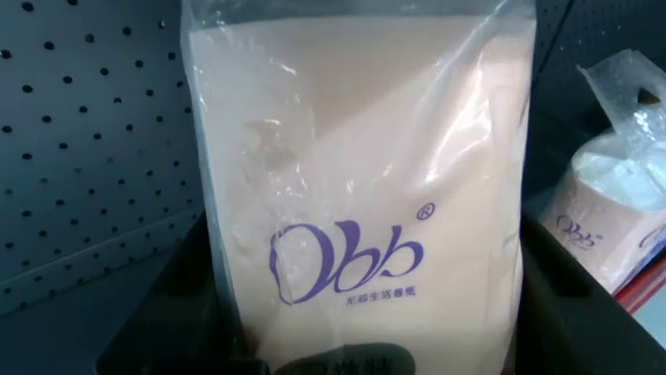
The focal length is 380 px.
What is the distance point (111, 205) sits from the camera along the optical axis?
37.2 cm

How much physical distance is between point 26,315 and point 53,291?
3.1 cm

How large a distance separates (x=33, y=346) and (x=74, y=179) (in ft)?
0.546

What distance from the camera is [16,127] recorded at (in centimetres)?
29.4

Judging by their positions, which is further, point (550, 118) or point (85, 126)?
point (550, 118)

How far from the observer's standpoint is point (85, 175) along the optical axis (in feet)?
1.125

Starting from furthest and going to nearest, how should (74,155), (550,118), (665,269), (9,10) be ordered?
1. (550,118)
2. (665,269)
3. (74,155)
4. (9,10)

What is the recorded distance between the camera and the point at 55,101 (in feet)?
0.975

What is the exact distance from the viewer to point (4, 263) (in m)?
0.349

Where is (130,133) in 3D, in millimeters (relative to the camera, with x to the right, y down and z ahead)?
(-181, -48, 342)

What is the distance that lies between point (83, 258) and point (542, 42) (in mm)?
664

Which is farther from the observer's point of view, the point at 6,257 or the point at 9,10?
the point at 6,257

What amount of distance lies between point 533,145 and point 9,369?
682mm

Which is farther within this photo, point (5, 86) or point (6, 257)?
point (6, 257)

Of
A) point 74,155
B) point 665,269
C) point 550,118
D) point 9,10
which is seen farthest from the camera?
point 550,118

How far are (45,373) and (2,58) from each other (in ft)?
0.880

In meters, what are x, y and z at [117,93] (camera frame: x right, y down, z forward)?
(-0.179, -0.078, 0.317)

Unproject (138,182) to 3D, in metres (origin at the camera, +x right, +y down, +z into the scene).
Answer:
(-0.190, -0.005, 0.373)

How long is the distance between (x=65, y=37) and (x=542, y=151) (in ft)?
1.942

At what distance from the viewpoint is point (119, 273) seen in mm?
413

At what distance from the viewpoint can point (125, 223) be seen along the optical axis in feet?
1.282

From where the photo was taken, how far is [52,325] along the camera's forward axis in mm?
371

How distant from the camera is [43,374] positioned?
0.337 meters
